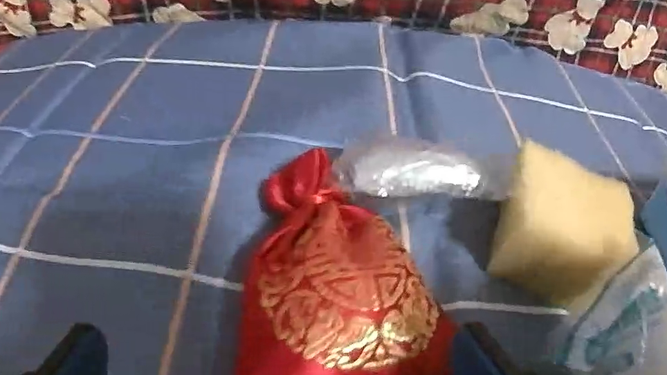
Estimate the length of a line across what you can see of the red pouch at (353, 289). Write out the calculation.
Actual size ≈ 6.1 cm
Edge pixels: (244, 286), (428, 292)
Apparent size = √((428 − 244)² + (292 − 286)²) = 184 px
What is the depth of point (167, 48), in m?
0.310
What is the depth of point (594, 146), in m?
0.236
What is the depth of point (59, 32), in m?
0.360
